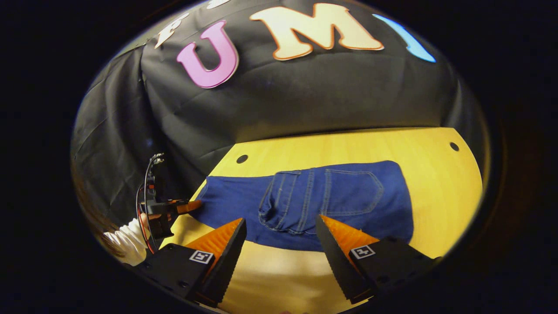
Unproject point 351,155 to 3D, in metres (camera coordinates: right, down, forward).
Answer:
(0.227, -0.017, 0.399)

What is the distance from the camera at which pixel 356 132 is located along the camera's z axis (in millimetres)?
479

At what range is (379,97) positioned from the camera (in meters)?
0.344

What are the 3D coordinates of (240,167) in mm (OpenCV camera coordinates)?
(-160, 33, 557)

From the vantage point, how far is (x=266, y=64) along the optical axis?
14.25 inches

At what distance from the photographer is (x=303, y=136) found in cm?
57.8

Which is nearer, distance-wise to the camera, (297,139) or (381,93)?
(381,93)

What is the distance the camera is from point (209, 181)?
50.1 centimetres

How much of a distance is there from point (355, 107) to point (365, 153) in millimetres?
190

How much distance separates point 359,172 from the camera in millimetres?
284

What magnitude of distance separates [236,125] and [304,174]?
1.383ft

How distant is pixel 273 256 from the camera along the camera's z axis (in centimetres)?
23.0

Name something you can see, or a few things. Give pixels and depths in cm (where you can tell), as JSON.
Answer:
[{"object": "jeans", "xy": [348, 196], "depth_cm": 25.0}, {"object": "white sleeve", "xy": [127, 244]}, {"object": "folded-over waistband", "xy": [279, 205], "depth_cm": 29.1}]

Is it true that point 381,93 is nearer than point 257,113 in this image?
Yes

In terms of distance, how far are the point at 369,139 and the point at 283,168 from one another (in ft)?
1.110

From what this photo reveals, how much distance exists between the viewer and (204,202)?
17.05 inches

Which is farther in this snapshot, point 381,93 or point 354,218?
point 381,93

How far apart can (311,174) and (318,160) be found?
0.419ft
